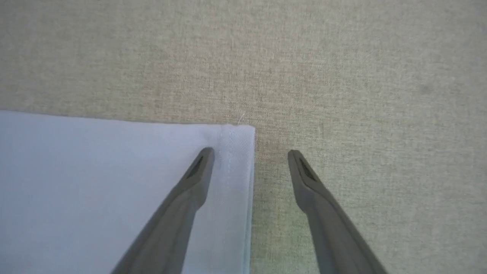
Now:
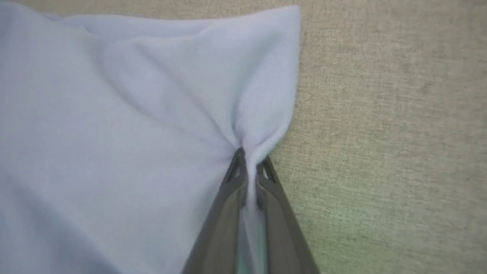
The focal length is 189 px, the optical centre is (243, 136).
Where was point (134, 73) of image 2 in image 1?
out of view
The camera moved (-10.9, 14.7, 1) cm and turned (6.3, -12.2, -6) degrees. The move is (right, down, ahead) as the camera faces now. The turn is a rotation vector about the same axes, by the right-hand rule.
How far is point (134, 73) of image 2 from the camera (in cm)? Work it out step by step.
Same point in image 1: out of view, so can't triangulate
Estimated depth ~ 11.4 cm
